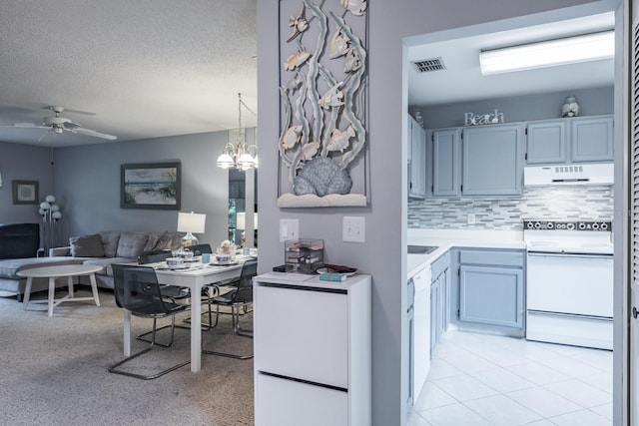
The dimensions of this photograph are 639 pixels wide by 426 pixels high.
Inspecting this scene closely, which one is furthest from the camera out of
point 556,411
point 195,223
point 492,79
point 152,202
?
point 152,202

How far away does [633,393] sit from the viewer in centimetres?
139

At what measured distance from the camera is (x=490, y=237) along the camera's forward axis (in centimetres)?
427

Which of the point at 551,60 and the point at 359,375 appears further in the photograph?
the point at 551,60

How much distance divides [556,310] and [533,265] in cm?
44

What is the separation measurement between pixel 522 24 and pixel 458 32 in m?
0.25

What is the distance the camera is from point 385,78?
1.73 meters

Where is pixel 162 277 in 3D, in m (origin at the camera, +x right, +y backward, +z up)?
(-1.26, -3.09, -0.52)

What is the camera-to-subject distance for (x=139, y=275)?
296 cm

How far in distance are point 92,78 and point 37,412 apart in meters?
2.68

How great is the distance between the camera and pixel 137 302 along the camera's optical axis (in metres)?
3.05

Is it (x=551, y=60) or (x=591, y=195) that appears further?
(x=591, y=195)

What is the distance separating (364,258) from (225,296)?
6.92ft

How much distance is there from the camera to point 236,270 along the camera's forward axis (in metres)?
3.43

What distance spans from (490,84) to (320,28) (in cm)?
251

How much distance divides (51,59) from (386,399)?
3.39 metres

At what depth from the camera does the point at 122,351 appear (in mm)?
3275

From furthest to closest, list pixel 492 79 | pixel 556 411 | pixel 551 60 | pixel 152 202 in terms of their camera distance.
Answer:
pixel 152 202
pixel 492 79
pixel 551 60
pixel 556 411

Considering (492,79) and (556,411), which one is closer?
(556,411)

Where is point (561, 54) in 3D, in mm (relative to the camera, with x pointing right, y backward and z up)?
(1740, -2773, 1141)

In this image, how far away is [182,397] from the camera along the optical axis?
98.3 inches

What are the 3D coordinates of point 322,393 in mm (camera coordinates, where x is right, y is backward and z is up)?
(15, -1624, -760)

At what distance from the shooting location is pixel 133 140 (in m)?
6.61
